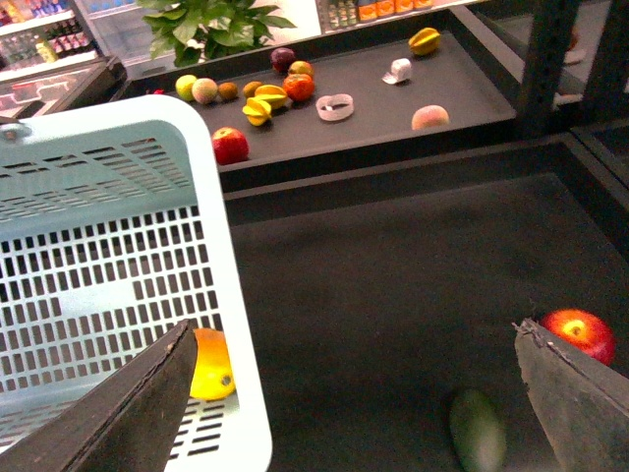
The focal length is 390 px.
- does the green fruit at (479, 429) sit further than 40 inches away from the lens
= no
- how far away is the red apple at (579, 332) from the camera in this shot
(Unit: inches)
= 18.1
